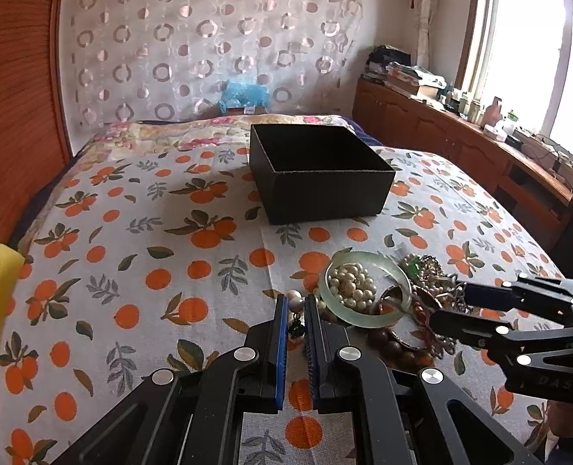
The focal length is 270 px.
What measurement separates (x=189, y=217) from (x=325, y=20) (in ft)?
6.987

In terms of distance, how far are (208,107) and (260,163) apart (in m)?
1.909

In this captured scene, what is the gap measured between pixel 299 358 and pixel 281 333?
0.080m

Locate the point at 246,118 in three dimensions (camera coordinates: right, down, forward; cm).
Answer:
(-21.7, -61.2, 131.8)

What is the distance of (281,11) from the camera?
4.797ft

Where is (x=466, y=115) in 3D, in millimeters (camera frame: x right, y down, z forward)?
(1194, -793, 1348)

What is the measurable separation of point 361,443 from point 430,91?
2.002 metres

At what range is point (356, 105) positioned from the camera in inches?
82.70

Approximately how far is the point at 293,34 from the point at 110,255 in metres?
2.096

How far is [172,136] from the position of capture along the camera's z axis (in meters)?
1.124

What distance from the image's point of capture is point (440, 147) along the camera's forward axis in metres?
1.346

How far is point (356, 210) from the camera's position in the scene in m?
0.267

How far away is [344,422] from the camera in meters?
0.124

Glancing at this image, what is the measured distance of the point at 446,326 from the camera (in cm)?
13.2

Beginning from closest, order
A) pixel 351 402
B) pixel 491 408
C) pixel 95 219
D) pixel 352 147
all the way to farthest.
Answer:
pixel 351 402
pixel 491 408
pixel 95 219
pixel 352 147

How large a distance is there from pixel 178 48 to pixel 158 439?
2107mm

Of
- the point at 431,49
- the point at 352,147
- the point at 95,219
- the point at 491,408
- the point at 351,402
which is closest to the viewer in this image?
the point at 351,402

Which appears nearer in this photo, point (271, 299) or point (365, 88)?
point (271, 299)

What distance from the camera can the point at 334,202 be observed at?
0.823 feet

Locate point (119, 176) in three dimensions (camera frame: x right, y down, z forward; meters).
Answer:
(-0.222, -0.074, 0.296)

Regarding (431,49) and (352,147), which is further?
(431,49)

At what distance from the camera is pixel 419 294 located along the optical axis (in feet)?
0.610

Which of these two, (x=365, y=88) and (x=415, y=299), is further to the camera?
(x=365, y=88)
